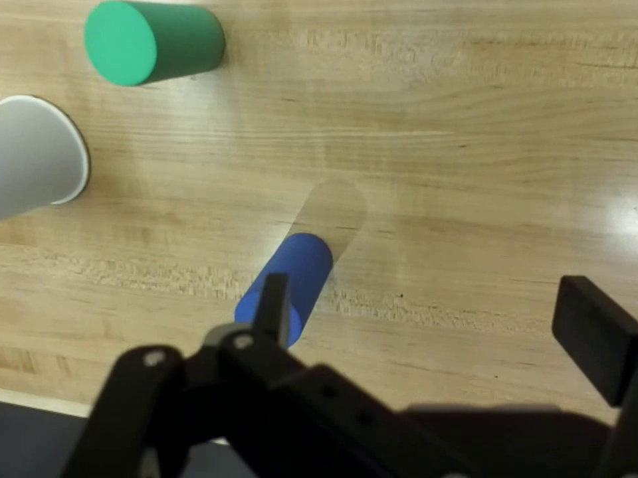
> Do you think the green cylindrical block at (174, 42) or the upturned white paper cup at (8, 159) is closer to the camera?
green cylindrical block
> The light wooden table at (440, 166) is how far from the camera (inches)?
11.0
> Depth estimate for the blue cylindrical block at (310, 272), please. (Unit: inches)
11.1
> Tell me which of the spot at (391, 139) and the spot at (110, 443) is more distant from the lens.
spot at (391, 139)
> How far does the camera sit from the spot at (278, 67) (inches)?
11.1
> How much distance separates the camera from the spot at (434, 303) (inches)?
12.3
